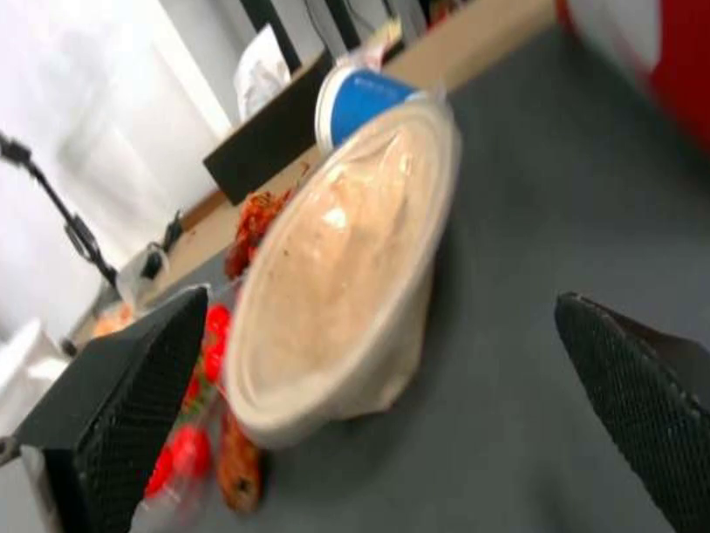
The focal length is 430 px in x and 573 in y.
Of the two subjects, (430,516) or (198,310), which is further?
(430,516)

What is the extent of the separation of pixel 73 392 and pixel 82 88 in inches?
35.20

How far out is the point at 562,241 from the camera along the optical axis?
0.821ft

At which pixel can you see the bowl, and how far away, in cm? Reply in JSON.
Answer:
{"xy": [342, 272], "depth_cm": 32.2}

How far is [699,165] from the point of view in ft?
0.738

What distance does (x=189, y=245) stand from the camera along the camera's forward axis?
75.6 centimetres

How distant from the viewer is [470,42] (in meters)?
0.539

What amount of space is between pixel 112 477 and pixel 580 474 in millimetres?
169

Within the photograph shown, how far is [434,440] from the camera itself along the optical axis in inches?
8.69

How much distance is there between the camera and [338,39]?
1.314m

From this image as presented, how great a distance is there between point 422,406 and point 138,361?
0.589 feet

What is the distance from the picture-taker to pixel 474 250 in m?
0.292

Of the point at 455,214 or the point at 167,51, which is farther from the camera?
the point at 167,51

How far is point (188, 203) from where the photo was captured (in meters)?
0.837

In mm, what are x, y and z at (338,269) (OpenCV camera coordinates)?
(-13, 2, 324)

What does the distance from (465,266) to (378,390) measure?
93 mm

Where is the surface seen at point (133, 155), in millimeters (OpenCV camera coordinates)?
(-447, -168, 845)
